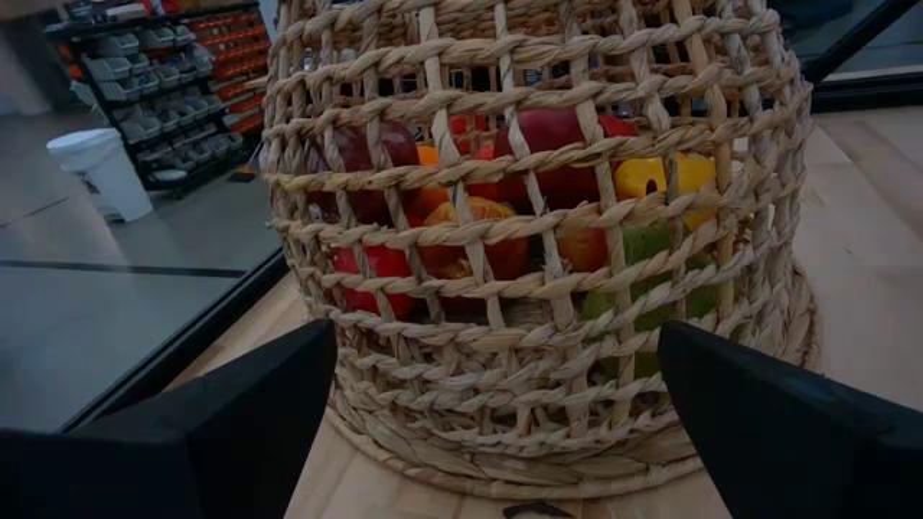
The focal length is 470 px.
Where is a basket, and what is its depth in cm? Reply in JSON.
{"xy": [534, 389], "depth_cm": 20.1}
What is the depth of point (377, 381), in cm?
23.7
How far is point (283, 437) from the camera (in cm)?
8.0
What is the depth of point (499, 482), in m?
0.24
